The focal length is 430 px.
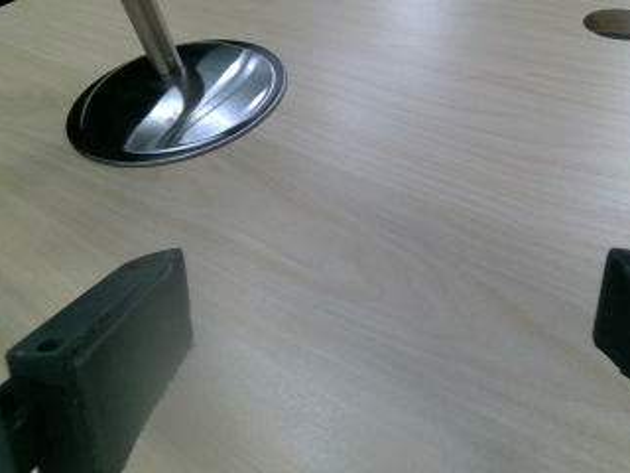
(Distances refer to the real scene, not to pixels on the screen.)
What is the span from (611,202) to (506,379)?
104 mm

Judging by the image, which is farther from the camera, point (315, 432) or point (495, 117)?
point (495, 117)

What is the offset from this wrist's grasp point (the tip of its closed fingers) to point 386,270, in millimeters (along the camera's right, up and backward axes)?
(12, -8, -70)

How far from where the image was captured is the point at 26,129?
0.986ft

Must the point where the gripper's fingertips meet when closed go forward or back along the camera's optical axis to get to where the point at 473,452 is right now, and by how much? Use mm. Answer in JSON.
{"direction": "forward", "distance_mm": 20}

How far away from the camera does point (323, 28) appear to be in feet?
1.108

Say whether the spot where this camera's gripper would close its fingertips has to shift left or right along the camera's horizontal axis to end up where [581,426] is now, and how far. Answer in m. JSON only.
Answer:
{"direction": "right", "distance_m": 0.067}

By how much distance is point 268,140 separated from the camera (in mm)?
252

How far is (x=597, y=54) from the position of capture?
26.4 centimetres

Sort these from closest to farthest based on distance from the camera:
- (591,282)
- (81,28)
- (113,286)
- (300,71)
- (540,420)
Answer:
1. (113,286)
2. (540,420)
3. (591,282)
4. (300,71)
5. (81,28)

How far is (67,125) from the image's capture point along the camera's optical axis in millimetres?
287

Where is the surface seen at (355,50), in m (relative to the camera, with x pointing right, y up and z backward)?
(0.030, 0.136, -0.309)

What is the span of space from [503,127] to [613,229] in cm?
8.3

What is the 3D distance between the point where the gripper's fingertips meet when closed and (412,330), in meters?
0.062

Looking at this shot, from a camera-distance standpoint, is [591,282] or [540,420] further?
[591,282]

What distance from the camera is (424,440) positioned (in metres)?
0.137

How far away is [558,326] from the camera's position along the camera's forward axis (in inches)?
6.01

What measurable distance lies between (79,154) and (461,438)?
260 mm

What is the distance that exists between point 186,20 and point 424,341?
35.7 centimetres

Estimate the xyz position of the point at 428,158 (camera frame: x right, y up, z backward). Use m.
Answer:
(0.060, 0.041, -0.223)

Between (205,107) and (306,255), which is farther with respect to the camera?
(205,107)

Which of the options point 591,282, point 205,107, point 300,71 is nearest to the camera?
point 591,282

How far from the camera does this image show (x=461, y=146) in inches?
8.85

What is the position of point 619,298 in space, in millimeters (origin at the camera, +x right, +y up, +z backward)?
(59, -12, -78)

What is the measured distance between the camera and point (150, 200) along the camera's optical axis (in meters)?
0.234

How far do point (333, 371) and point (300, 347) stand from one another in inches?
0.65

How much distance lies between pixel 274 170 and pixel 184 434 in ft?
0.443
